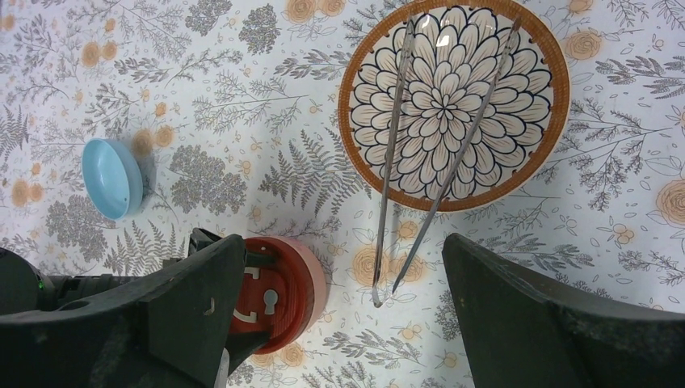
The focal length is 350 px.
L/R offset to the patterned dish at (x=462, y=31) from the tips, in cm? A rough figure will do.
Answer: right by 11 cm
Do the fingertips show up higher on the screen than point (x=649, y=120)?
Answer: no
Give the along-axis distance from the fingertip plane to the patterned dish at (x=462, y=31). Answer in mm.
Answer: roughly 257 mm
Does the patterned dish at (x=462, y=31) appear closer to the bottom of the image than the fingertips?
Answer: no
